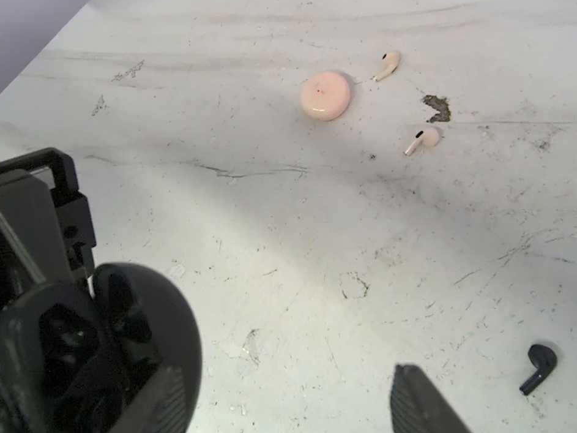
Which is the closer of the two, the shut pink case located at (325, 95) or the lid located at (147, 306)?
The lid, by the look of it.
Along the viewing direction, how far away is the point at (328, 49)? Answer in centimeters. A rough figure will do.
Around 43 cm.
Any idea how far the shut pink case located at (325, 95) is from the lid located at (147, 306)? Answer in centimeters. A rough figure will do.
My estimate is 31 cm.
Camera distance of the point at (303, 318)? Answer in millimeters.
349 mm.
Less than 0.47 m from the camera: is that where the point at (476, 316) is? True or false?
True
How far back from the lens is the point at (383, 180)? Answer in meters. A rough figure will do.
0.36 m, roughly.
